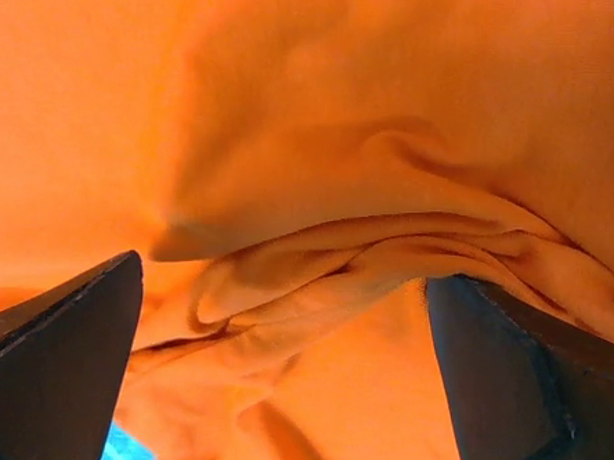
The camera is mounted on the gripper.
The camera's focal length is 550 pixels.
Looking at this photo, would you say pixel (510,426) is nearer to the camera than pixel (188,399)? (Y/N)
Y
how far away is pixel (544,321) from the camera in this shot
0.097 m
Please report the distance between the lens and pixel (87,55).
0.142 m
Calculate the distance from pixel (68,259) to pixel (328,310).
0.097 m
